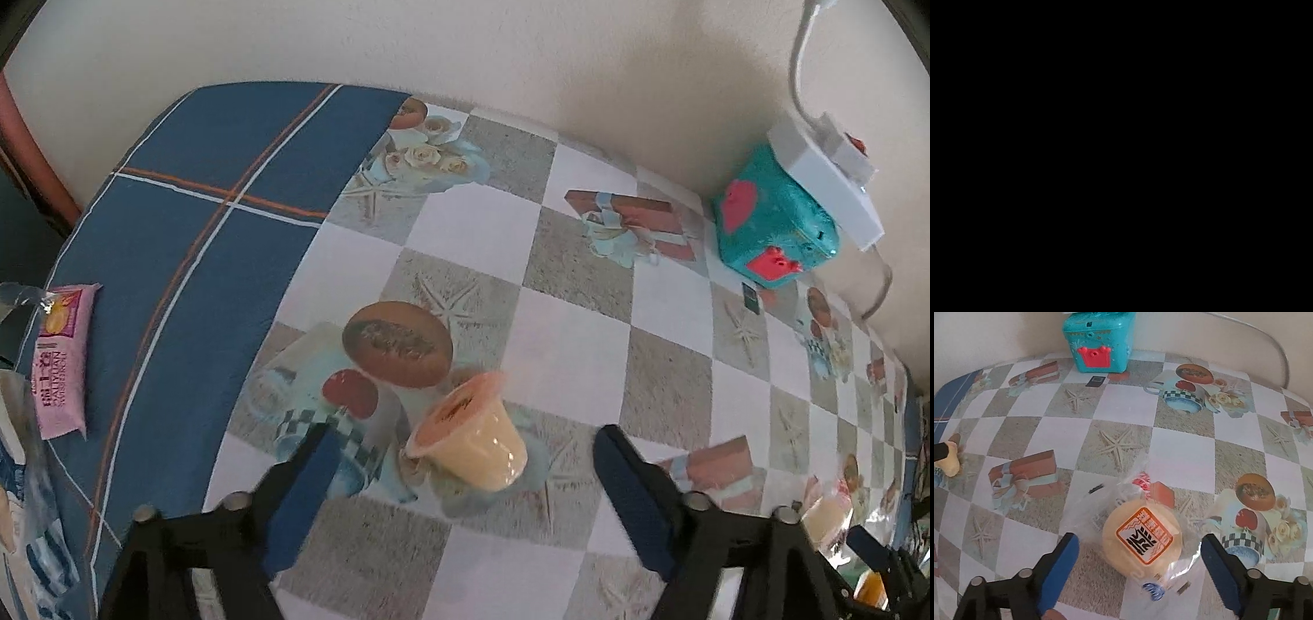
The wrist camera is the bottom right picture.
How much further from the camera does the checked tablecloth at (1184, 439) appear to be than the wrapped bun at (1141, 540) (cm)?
7.8
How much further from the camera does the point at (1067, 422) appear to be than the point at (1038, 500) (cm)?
3.6
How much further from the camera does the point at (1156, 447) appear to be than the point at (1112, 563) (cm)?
7.1
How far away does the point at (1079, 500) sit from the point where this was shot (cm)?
16.4
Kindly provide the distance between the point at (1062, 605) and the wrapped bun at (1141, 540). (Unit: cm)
10.3
